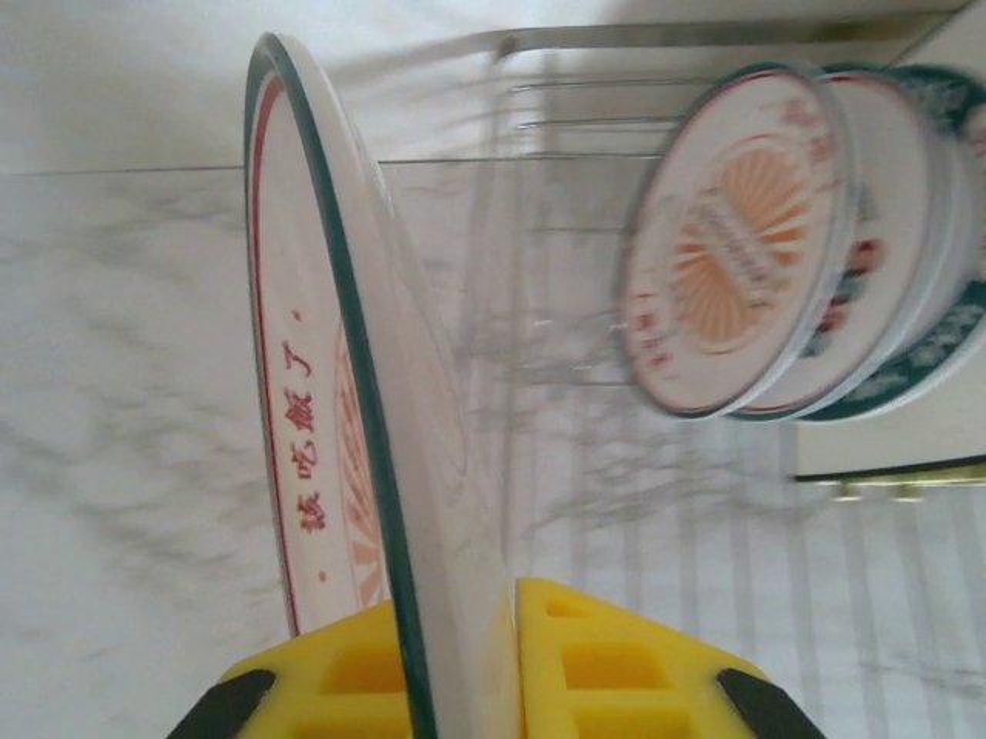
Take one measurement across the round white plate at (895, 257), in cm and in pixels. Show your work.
Real span ≈ 14.0 cm
Edges: (820, 407), (905, 89)
Span in pixels = √((905 − 820)² + (407 − 89)²) = 329 px
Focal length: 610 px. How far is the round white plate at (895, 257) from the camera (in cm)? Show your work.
Depth = focal length × real span / span in pixels = 610 × 14.0 / 329 = 26.0 cm
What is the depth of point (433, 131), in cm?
43.4
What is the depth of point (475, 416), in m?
0.397
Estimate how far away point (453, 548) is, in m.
0.056
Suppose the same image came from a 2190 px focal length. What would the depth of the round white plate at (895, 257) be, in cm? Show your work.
Depth = focal length × real span / span in pixels = 2190 × 14.0 / 329 = 93.2 cm
